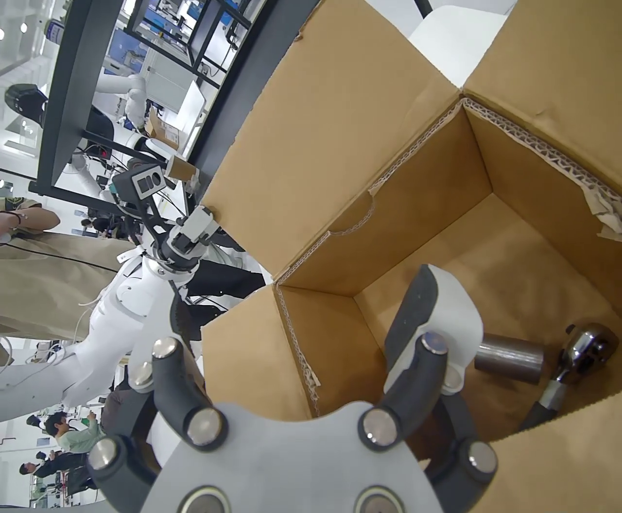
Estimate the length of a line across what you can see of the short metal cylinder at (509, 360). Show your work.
Physical size ≈ 3.6 cm
Opposite edges: (505, 377), (515, 338)
Apparent size = √((515 - 505)² + (377 - 338)²) = 40 px
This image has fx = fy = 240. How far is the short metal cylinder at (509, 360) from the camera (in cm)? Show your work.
Distance = focal length × physical size / apparent size = 240 × 3.6 / 40 = 21.6 cm
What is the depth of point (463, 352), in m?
0.074
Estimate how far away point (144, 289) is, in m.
0.361
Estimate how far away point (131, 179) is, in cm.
28.3
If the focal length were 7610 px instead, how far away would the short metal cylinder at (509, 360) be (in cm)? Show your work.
Distance = focal length × physical size / apparent size = 7610 × 3.6 / 40 = 684.9 cm
